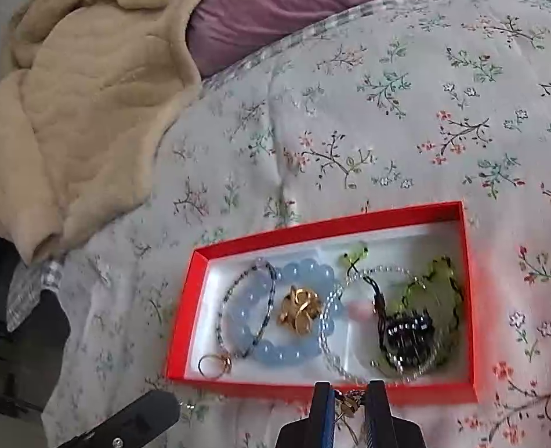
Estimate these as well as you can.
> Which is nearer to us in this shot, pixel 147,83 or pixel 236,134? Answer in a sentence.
Pixel 236,134 is in front.
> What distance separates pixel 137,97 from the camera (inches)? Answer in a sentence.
The camera is 21.7 inches from pixel 137,97.
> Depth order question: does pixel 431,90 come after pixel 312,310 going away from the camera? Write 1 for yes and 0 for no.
1
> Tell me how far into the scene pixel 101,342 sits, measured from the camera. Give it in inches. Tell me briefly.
Somewhere near 16.4 inches.
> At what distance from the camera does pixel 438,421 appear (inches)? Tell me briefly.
About 6.0 inches.
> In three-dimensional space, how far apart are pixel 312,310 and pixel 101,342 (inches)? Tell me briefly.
14.0 inches or so.
